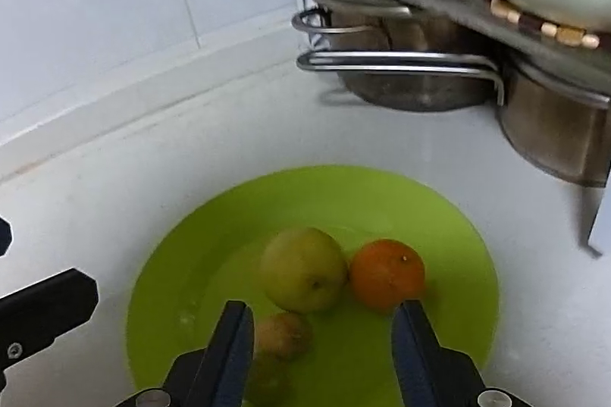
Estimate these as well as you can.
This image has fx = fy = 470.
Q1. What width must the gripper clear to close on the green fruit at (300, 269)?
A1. The green fruit at (300, 269): about 4.8 cm.

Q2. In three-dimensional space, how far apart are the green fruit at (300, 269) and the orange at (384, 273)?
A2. Straight line: 4.4 cm.

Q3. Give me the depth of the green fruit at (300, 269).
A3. It's about 24.3 cm away.

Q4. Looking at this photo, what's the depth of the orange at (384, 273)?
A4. About 24.1 cm from the camera.

